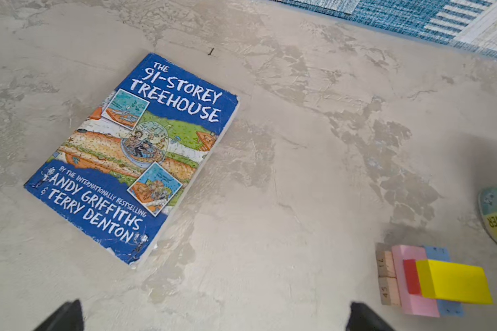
Must the gripper travel right to line up horizontally with the blue paperback seen at column 134, row 158, which stays where it is?
(A) Yes (B) No
-> (B) No
To get to the blue paperback seen at column 134, row 158, must the red block seen at column 411, row 277 move right or left in the picture?
(A) right (B) left
-> (B) left
To be placed on the red block seen at column 411, row 277, does the blue paperback seen at column 134, row 158 have to go down or up in the frame?
(A) up (B) down
-> (B) down
Is 300 millimeters forward too short, in the sense that the gripper's fingertips would stop short of the red block seen at column 411, row 277?
(A) Yes (B) No
-> (B) No
Picture the gripper moving 130 millimeters forward the way it points: would its fingertips end up short of the blue paperback seen at column 134, row 158?
(A) No (B) Yes
-> (B) Yes
